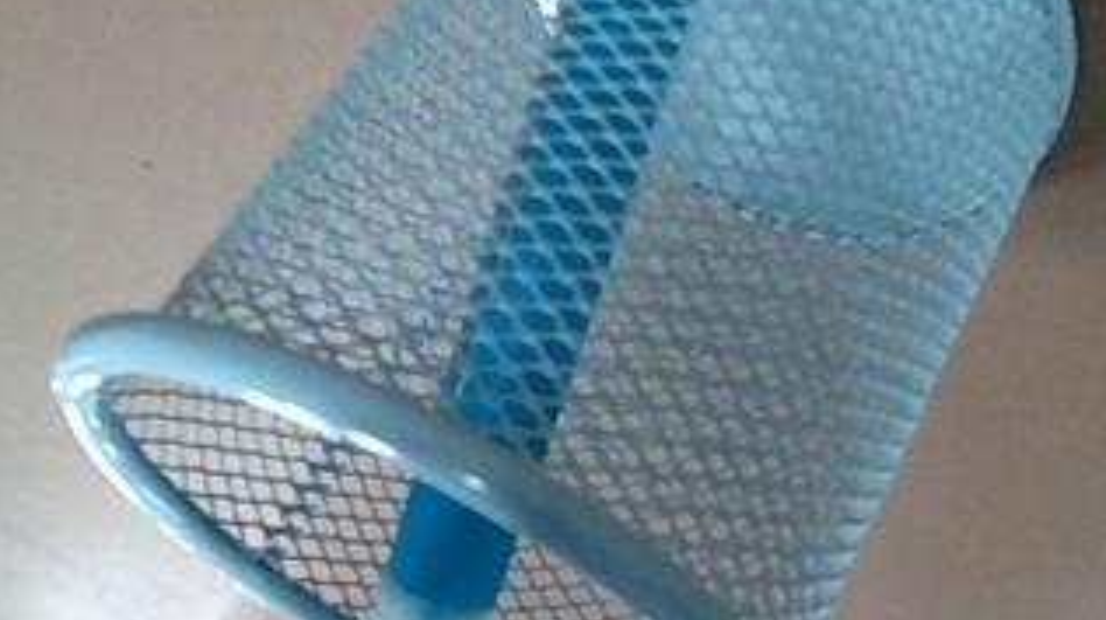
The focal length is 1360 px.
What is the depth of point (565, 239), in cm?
12.8
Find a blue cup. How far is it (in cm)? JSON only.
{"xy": [768, 145], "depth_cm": 13.6}
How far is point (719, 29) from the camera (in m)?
0.138
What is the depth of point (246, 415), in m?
0.165
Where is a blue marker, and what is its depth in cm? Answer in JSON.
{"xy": [540, 334], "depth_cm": 12.5}
